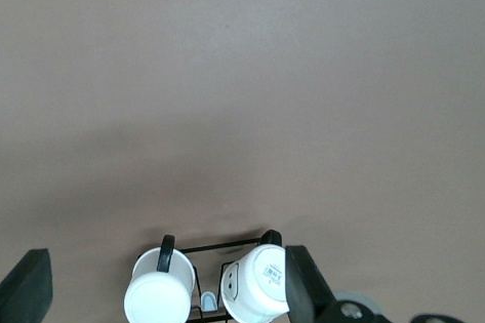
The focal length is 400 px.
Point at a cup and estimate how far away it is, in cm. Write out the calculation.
Position in the image: (157, 297)
Opposite edges: (131, 279), (191, 293)
Span in pixels = √((191 - 131)² + (293 - 279)²) = 62 px
Physical span ≈ 8.2 cm
Distance from the camera = focal length · physical span / span in pixels = 400 · 8.2 / 62 = 52.9 cm
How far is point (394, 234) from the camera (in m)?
0.651
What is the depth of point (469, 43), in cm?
61.2
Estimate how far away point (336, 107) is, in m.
0.626
